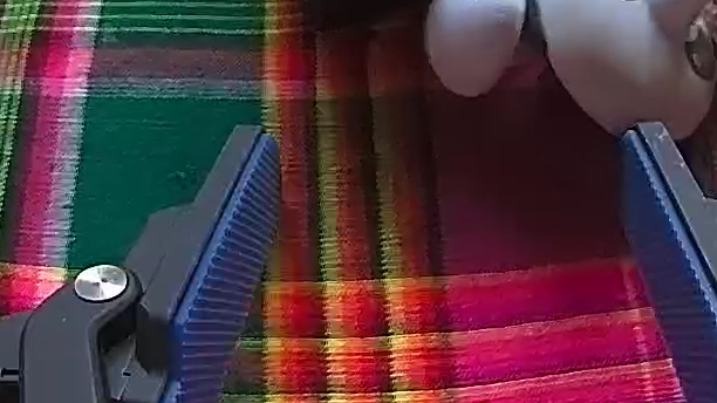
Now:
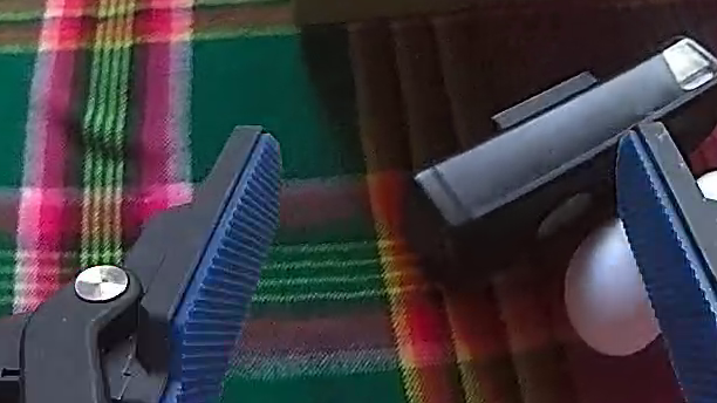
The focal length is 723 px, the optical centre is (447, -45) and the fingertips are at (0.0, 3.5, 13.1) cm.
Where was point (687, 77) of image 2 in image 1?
out of view
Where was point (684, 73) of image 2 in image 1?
out of view
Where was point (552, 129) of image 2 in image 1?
out of view
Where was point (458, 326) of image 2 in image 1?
[325, 66]
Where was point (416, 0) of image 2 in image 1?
out of view
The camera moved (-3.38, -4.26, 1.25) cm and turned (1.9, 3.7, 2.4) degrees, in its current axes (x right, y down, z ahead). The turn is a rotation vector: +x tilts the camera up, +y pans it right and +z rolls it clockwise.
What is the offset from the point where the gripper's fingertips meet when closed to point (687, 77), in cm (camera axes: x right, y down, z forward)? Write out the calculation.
In image 1: out of view, so can't triangulate
Depth ~ 13.8 cm
Right of the camera ~ 4.8 cm
Down from the camera ~ 2.5 cm
From the fingertips = (right, down, depth) - fingertips = (4.8, 2.5, 13.8) - (0.0, 3.5, 13.1) = (4.8, -1.0, 0.7) cm
Between the fingers? maybe
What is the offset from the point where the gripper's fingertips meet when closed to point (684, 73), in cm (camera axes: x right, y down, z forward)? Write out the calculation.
In image 1: out of view, so can't triangulate
Depth ~ 13.8 cm
Right of the camera ~ 4.7 cm
Down from the camera ~ 2.4 cm
From the fingertips = (right, down, depth) - fingertips = (4.7, 2.4, 13.8) - (0.0, 3.5, 13.1) = (4.7, -1.1, 0.7) cm
Between the fingers? maybe
